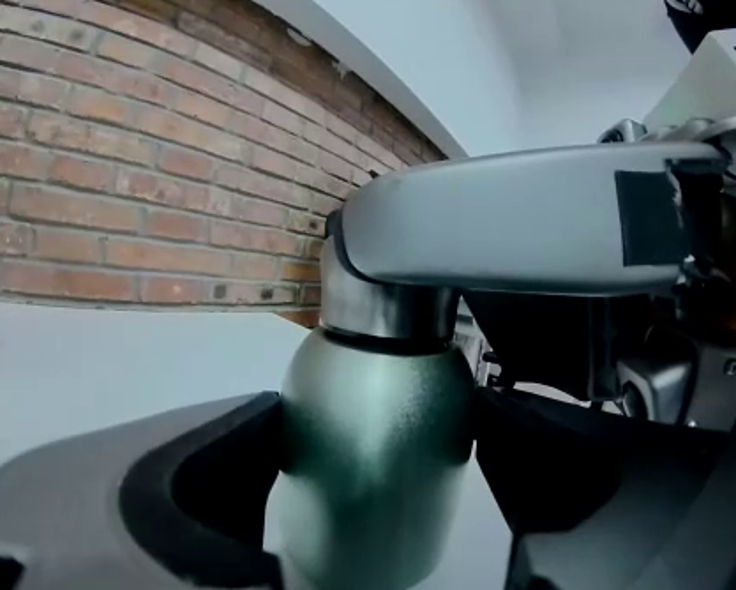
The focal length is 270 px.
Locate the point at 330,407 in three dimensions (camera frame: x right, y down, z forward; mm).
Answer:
(-13, 40, 92)

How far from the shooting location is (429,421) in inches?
3.55

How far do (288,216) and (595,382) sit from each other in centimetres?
61.4

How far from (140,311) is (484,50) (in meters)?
1.826

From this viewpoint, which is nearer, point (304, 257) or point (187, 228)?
point (187, 228)

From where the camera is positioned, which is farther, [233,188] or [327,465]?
[233,188]

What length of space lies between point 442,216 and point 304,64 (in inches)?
29.73

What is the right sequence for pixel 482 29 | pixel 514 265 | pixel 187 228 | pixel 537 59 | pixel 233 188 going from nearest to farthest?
pixel 514 265
pixel 187 228
pixel 233 188
pixel 482 29
pixel 537 59

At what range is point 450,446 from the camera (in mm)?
94

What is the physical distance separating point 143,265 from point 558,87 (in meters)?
2.835

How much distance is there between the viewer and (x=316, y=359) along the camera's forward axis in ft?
0.324

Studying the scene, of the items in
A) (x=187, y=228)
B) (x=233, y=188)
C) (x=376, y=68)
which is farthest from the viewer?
(x=376, y=68)

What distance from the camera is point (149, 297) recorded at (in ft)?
1.308

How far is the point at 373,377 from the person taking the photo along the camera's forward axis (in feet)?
0.296

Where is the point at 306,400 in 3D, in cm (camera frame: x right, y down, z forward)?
(-2.3, 4.0, 9.7)

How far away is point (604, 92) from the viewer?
4.452 ft

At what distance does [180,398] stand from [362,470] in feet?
0.671

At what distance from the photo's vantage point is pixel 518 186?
0.134ft

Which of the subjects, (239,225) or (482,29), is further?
(482,29)

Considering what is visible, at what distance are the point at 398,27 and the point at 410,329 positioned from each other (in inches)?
35.59

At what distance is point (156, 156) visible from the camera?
35.9 centimetres

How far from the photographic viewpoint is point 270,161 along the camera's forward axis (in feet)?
1.737

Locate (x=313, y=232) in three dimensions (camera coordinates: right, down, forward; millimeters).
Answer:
(-139, -157, 653)
